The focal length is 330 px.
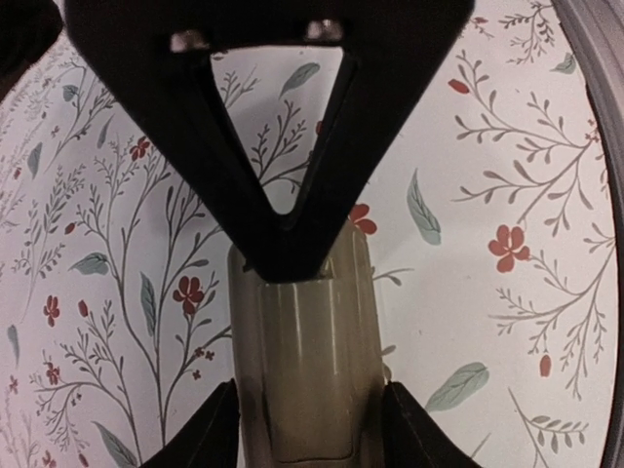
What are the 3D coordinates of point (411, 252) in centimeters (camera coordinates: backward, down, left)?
(-12.1, 0.8, -3.8)

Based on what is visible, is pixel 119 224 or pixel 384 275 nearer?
pixel 384 275

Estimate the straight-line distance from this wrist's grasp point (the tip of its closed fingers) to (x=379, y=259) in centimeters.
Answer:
5.6

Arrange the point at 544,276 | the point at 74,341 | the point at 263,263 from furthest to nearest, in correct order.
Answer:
the point at 74,341 > the point at 544,276 > the point at 263,263

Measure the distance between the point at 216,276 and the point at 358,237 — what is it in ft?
0.20

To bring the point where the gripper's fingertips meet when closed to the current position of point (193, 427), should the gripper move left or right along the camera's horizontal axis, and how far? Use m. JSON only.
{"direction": "left", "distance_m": 0.028}

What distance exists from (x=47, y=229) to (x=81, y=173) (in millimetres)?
42

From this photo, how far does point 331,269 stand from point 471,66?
12.9 centimetres

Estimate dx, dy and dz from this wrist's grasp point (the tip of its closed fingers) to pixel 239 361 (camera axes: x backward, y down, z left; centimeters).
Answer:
(-0.8, -0.9, 2.3)

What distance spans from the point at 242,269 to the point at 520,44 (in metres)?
0.18

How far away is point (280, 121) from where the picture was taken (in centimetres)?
14.9

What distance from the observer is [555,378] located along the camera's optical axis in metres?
0.10

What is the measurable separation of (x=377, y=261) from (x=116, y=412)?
0.450 ft

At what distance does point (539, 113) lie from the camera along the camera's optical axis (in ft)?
0.42

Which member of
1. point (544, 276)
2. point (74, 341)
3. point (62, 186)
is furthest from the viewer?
point (62, 186)

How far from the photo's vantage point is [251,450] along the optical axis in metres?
0.09

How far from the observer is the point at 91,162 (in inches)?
6.63

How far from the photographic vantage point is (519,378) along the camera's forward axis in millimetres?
99

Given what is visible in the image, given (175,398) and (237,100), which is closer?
(175,398)

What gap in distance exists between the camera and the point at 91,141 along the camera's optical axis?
0.17 metres

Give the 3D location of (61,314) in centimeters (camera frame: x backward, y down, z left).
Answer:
(-14.2, 4.6, 13.4)

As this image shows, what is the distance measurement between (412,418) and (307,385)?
1.18 inches

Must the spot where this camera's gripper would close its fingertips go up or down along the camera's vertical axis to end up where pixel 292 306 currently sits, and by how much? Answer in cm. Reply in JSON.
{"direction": "up", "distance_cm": 3.1}

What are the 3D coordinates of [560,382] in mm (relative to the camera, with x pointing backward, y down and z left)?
(-94, 59, -97)

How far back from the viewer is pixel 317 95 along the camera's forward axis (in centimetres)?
15.0

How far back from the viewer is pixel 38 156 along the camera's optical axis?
0.610ft

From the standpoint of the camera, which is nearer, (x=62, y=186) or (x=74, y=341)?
(x=74, y=341)
